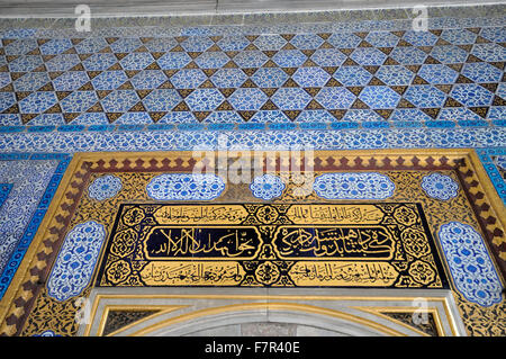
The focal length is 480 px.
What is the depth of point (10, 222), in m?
2.811
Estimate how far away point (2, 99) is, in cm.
357.9
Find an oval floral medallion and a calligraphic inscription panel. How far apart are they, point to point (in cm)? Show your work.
Oval floral medallion: pixel (353, 186), depth ~ 293.7 cm
Calligraphic inscription panel: pixel (272, 247), depth ~ 268.7 cm
Gap in the image plane ~ 60.4 cm
Depth gap = 293.7 - 268.7 = 25.0 cm
Total distance = sqrt(gap in the image plane**2 + depth gap**2) = sqrt(60.4**2 + 25.0**2) = 65.4 cm
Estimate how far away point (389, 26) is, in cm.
417.2
